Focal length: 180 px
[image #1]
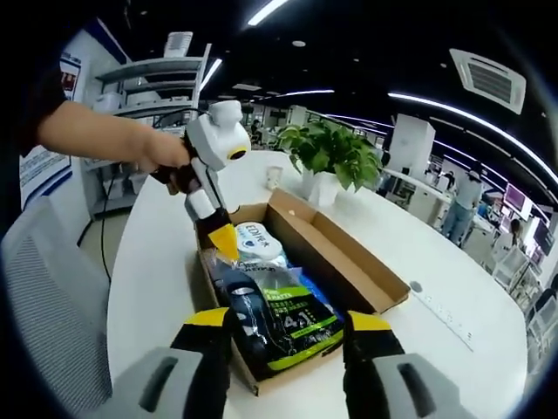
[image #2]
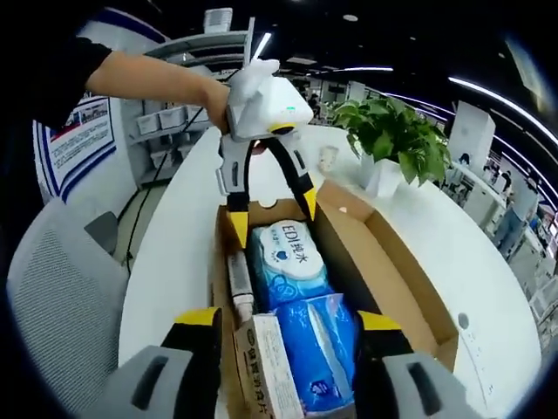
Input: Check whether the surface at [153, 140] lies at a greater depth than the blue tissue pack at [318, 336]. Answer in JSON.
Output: {"result": true}
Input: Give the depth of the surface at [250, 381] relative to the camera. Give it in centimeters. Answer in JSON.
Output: {"result_cm": 13}
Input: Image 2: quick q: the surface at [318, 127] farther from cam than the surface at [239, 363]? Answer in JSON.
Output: {"result": true}
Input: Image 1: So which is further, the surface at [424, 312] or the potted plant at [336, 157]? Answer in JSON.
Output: {"result": "potted plant at [336, 157]"}
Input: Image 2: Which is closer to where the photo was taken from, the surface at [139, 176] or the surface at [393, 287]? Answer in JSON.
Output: {"result": "surface at [393, 287]"}
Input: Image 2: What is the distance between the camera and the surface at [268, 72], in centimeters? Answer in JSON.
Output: {"result_cm": 12}
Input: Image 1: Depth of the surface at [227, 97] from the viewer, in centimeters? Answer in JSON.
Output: {"result_cm": 511}
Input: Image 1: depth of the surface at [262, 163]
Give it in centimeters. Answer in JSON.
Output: {"result_cm": 113}
